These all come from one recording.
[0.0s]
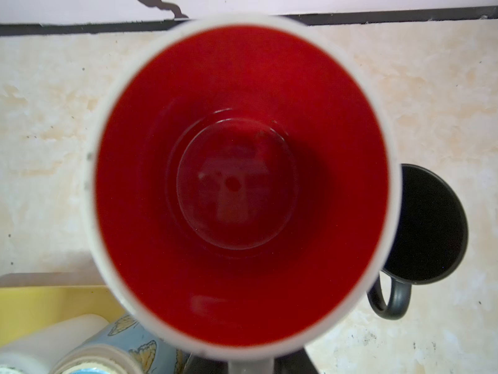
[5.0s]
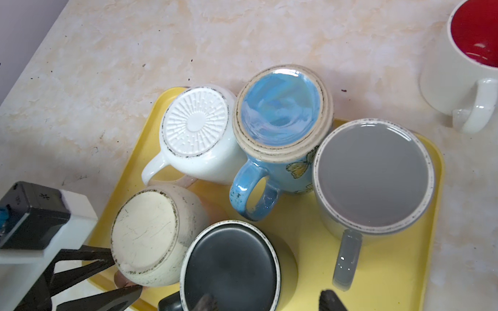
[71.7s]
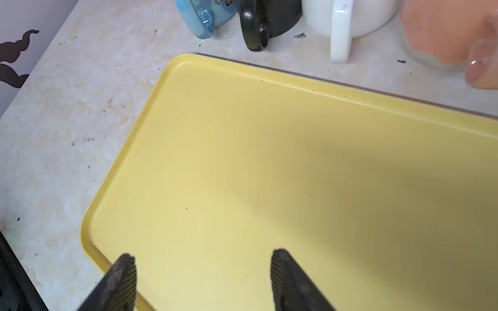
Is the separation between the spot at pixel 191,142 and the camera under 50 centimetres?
Yep.
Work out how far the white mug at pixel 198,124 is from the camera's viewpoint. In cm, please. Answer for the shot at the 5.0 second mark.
24.9
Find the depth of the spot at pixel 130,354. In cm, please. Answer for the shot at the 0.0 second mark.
15.2
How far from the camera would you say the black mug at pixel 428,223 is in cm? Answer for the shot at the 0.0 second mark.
19.7
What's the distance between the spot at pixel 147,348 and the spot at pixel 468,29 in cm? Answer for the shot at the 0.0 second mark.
55.5
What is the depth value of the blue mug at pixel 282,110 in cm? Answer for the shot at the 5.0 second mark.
19.5
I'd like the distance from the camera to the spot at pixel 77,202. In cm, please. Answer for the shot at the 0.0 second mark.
28.6
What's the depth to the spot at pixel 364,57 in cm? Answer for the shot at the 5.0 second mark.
31.8
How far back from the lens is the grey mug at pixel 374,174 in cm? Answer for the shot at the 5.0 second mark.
15.6
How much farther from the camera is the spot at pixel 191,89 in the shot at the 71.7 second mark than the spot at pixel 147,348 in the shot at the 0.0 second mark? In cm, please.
15.6
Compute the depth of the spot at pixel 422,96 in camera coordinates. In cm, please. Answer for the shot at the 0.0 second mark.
29.4
